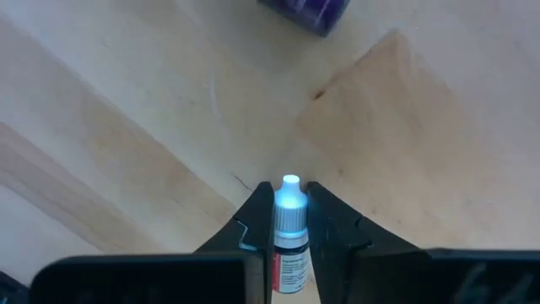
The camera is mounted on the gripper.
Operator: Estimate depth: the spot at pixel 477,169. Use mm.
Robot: Approximately 99 mm.
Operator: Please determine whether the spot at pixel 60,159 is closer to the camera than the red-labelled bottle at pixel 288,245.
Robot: No.
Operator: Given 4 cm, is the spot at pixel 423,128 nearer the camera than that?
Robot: No.
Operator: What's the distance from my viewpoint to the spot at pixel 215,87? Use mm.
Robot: Somewhere near 101 mm.
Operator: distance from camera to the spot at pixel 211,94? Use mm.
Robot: Maybe 102 mm.
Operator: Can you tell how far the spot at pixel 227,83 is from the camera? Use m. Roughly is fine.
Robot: Somewhere near 0.10 m.
